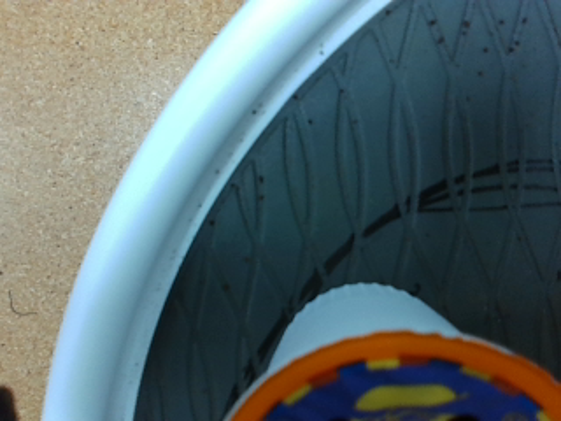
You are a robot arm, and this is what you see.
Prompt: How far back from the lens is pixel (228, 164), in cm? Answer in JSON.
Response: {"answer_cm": 10.2}

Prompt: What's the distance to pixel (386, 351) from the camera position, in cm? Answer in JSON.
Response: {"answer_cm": 6.3}

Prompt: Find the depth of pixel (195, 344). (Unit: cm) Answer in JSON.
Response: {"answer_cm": 11.0}

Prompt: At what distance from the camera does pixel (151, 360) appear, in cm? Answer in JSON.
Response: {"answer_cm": 11.1}

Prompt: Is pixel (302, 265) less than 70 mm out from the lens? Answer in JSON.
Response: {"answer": false}

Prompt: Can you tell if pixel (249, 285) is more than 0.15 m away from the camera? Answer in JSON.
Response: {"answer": false}

